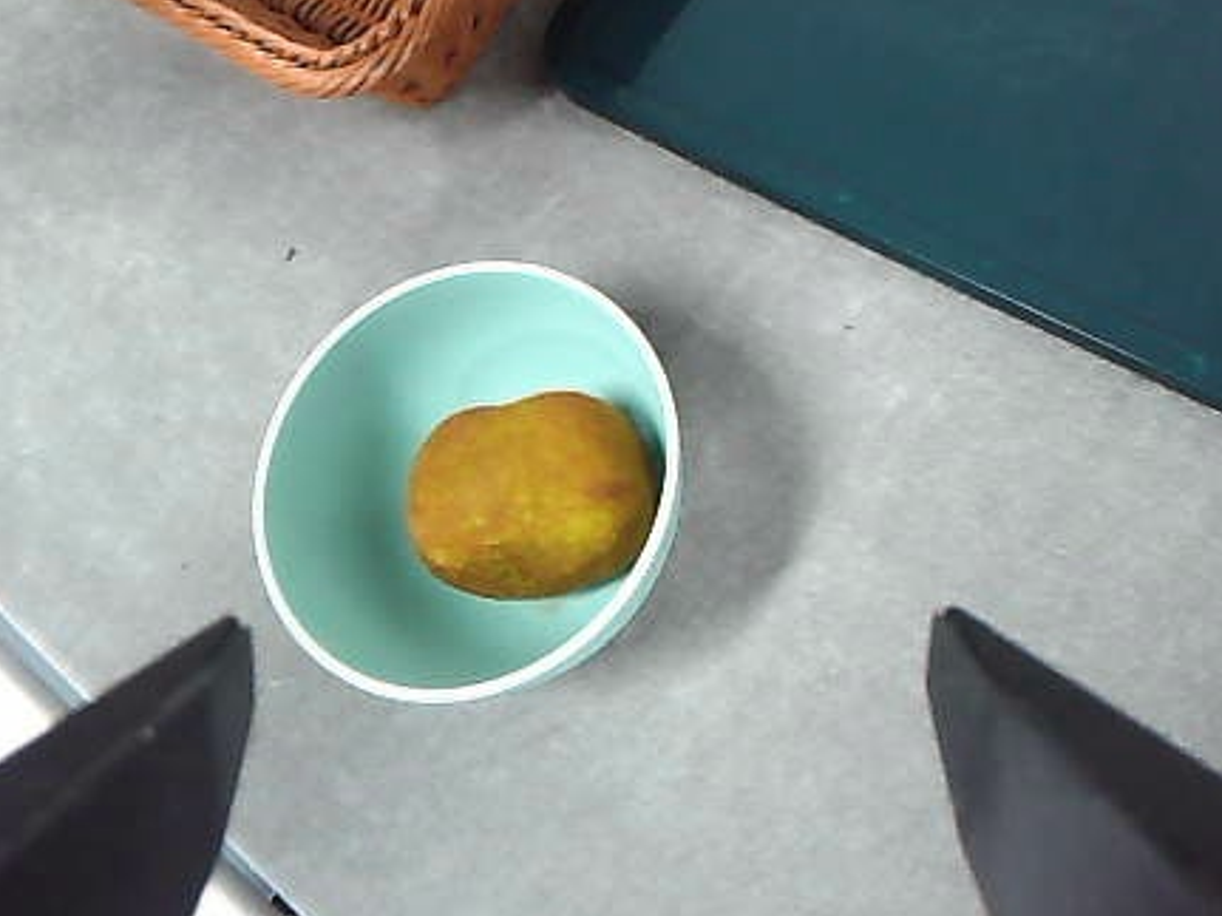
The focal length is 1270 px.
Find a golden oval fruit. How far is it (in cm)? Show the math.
Pixel: (531, 494)
Opposite edges: (513, 401), (554, 598)
Size in pixels = √((554 − 513)² + (598 − 401)²) = 201 px
Actual size ≈ 5.5 cm
Depth = focal length × actual size / size in pixels = 1270 × 5.5 / 201 = 34.8 cm
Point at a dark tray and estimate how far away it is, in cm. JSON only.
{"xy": [1022, 43], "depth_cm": 39.1}
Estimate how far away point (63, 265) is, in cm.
47.9
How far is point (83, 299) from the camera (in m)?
0.470
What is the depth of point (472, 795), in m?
0.359
